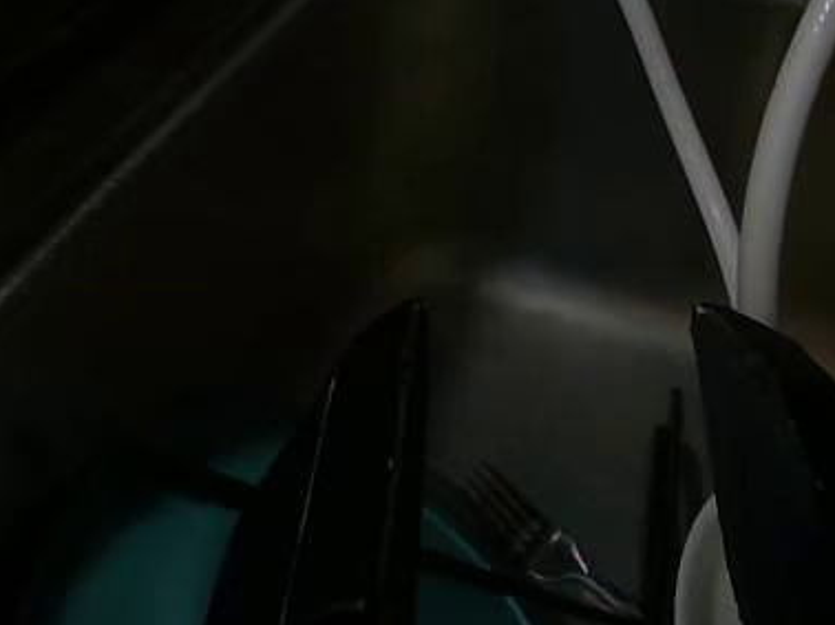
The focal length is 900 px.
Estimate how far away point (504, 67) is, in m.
0.37
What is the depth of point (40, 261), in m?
0.21
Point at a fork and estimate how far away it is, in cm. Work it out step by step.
Position in the image: (537, 544)
Edges: (464, 479), (606, 609)
Apparent span = sqrt((606 - 464)^2 + (609 - 479)^2) = 193 px
True span ≈ 8.0 cm
Depth = focal length * true span / apparent span = 900 * 8.0 / 193 = 37.3 cm
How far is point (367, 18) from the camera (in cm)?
33.9
